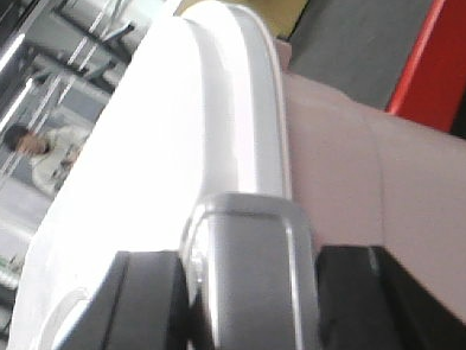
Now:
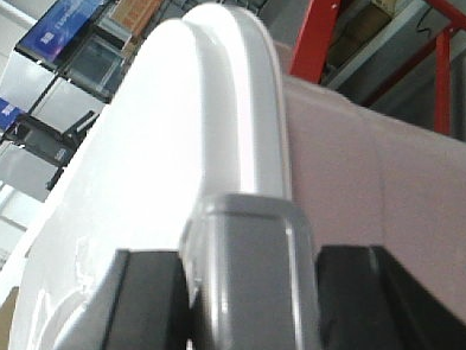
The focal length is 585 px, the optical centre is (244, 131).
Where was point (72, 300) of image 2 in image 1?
[73, 298]
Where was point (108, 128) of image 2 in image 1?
[107, 126]
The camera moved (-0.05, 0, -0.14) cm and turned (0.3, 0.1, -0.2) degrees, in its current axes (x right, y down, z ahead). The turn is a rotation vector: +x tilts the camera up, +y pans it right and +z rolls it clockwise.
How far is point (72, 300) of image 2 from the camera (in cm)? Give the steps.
In image 1: (73, 298)
Lens distortion: small
Corrected for the turn = (73, 298) rotated by (-0.3, -0.1, 0.2) degrees = (71, 301)
Parallax in x = 71 − 72 = -1 px, too small to triangulate
Depth by eye ≈ 24.7 cm
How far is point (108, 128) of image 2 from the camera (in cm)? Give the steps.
In image 1: (107, 126)
Lens distortion: small
Corrected for the turn = (107, 126) rotated by (-0.3, -0.1, 0.2) degrees = (106, 129)
Parallax in x = 106 − 108 = -2 px, too small to triangulate
Depth by eye ≈ 29.5 cm
